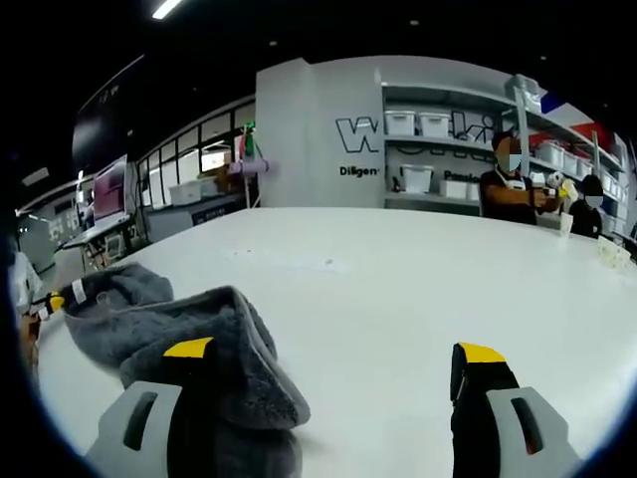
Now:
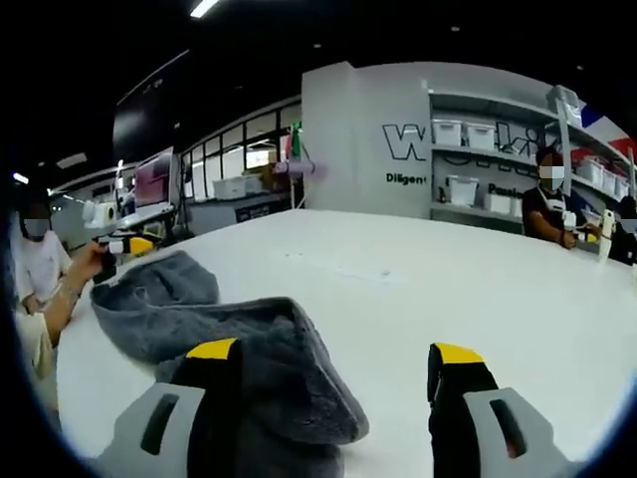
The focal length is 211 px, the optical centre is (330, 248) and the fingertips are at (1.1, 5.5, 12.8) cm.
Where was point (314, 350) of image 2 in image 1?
[249, 332]
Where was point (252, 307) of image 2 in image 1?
[200, 300]
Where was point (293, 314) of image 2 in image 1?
[234, 301]
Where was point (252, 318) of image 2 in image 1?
[201, 311]
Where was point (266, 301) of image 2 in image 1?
[211, 292]
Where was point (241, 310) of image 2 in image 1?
[191, 304]
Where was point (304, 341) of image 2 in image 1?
[241, 325]
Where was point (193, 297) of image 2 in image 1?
[150, 300]
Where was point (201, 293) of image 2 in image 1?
[157, 295]
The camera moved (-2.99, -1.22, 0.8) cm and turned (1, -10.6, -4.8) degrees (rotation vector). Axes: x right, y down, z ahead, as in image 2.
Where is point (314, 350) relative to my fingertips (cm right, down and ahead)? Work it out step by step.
Match in image 1: (249, 332)
Lens distortion: too large to triangulate
Depth by eye ≈ 13.6 cm
Right of the camera ≈ -1.2 cm
Down from the camera ≈ 7.1 cm
Offset = (right, down, depth) - fingertips = (-1.2, 7.1, 13.6) - (1.1, 5.5, 12.8) = (-2.3, 1.6, 0.8) cm
Between the fingers? maybe
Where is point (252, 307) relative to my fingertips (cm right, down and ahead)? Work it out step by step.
Match in image 1: (200, 300)
Lens distortion: too large to triangulate
Depth by eye ≈ 20.4 cm
Right of the camera ≈ -8.2 cm
Down from the camera ≈ 6.1 cm
Offset = (right, down, depth) - fingertips = (-8.2, 6.1, 20.4) - (1.1, 5.5, 12.8) = (-9.3, 0.6, 7.6) cm
Between the fingers? no
